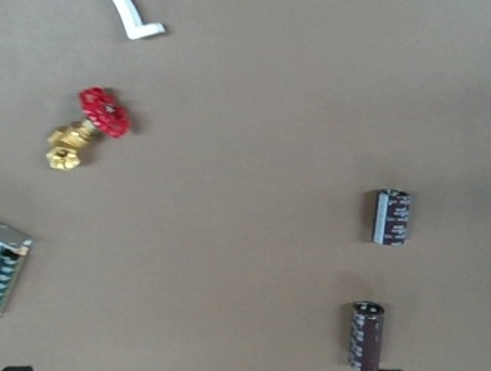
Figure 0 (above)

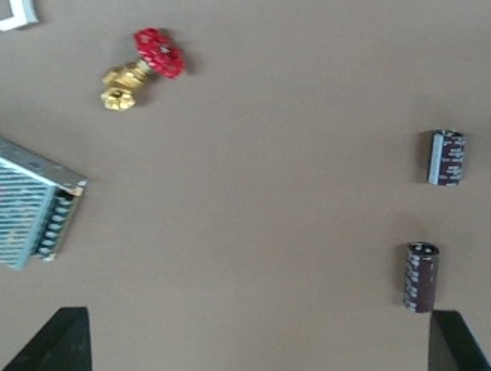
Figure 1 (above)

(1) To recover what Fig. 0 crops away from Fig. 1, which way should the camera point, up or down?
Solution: Down.
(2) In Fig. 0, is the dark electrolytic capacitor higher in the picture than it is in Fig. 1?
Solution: No.
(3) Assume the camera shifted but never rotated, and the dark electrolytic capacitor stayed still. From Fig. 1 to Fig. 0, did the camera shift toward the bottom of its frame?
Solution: No.
